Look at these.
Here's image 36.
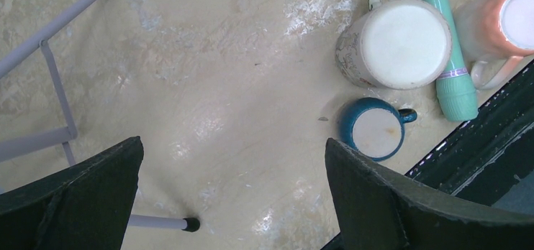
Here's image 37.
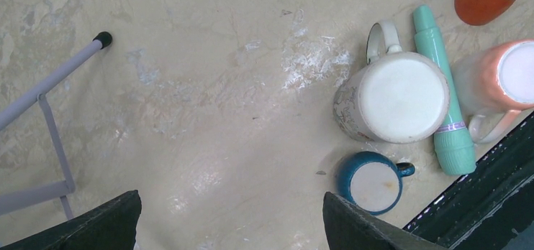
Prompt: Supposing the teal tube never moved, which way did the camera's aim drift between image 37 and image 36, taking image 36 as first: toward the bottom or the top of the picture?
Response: the top

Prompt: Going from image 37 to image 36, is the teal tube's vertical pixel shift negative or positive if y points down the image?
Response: negative

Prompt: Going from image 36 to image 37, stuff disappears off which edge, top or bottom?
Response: bottom

